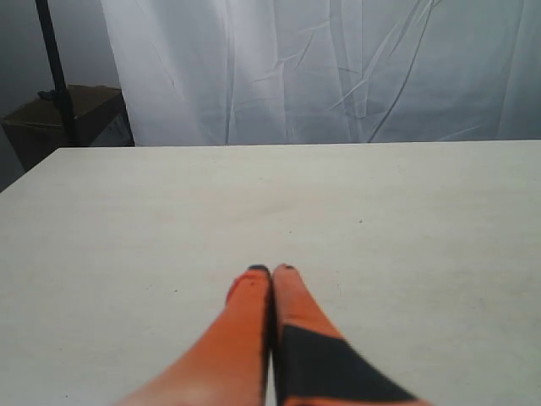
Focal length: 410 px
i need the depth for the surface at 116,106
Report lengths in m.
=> I'd estimate 0.931 metres.
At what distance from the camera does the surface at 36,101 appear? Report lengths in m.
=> That's 0.901 metres.
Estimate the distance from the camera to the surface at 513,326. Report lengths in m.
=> Around 0.346 metres.
